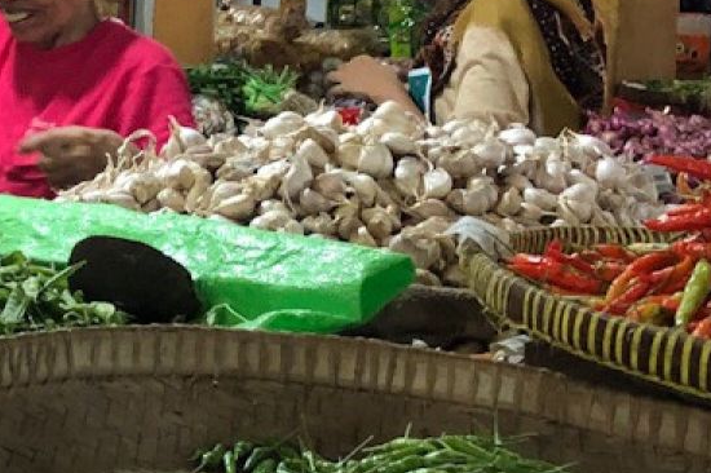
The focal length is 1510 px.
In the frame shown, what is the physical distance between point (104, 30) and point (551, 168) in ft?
4.95

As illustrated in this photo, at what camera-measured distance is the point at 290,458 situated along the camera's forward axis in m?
2.28

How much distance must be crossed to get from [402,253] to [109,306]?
65 centimetres

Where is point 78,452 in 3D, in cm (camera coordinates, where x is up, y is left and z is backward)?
(-33, 42, -228)

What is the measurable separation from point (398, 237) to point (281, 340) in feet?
2.89

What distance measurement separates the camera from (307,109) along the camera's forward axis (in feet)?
19.3

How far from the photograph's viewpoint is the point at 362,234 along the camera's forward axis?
335 cm

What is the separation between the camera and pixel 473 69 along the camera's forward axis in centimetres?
450

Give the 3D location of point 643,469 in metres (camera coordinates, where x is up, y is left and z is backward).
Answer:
(-0.35, -0.43, -2.26)

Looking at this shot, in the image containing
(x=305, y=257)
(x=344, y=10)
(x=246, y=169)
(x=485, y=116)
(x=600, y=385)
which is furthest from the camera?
(x=344, y=10)

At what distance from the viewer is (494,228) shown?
3197mm

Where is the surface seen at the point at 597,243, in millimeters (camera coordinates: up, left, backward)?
(-15, -487, -3092)

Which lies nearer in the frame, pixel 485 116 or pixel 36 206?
pixel 36 206

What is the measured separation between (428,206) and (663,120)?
3.19m

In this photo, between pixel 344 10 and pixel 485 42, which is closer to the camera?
pixel 485 42

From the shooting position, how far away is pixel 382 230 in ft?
11.0

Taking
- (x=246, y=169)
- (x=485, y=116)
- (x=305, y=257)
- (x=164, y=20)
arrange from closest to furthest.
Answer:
(x=305, y=257)
(x=246, y=169)
(x=485, y=116)
(x=164, y=20)

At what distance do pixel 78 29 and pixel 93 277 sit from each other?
1833 mm

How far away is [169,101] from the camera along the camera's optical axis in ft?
14.1

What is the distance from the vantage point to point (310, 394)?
2.44 m

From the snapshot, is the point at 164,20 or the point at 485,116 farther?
the point at 164,20

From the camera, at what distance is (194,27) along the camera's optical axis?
29.4 feet

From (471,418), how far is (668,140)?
3.90m
